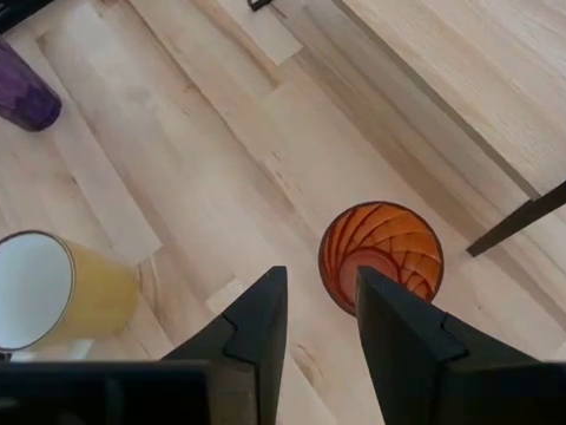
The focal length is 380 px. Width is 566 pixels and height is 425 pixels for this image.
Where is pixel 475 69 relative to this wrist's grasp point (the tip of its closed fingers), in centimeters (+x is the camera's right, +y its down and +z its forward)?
(12.3, -12.1, 15.6)

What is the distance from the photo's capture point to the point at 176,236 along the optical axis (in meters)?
0.426

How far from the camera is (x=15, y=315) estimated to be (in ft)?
0.968

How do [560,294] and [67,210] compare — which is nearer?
[560,294]

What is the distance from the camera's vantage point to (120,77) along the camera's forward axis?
19.89 inches

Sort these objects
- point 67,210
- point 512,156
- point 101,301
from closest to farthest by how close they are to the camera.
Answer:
point 512,156 → point 101,301 → point 67,210

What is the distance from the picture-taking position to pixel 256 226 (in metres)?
0.417

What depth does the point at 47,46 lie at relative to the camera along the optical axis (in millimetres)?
540

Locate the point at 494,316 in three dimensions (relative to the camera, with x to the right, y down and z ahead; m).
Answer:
(0.204, 0.100, 0.358)

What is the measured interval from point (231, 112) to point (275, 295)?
16.20 inches

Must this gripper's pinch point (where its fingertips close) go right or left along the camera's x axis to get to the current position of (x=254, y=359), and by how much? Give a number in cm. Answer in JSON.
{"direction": "left", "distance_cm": 1.7}

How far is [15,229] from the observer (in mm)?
455

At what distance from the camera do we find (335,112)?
447mm

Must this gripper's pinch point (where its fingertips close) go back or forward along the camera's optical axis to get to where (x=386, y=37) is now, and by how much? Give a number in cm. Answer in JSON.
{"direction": "forward", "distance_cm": 17.3}

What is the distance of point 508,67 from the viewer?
26.3 centimetres

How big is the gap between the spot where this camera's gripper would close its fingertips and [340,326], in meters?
0.285

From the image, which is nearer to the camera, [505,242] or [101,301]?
[101,301]

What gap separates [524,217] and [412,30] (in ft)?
0.524

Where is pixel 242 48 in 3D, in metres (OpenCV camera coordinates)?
(-0.052, -0.211, 0.493)

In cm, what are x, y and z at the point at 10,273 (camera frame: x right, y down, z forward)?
(-21.9, 4.9, 30.7)

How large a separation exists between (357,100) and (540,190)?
0.842 feet

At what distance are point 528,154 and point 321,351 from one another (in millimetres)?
248

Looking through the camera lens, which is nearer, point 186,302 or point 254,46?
point 186,302

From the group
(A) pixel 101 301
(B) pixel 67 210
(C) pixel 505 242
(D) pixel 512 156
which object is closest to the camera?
(D) pixel 512 156

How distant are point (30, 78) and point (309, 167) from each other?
0.340 meters

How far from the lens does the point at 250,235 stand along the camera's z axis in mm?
415

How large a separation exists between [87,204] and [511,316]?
0.472 m
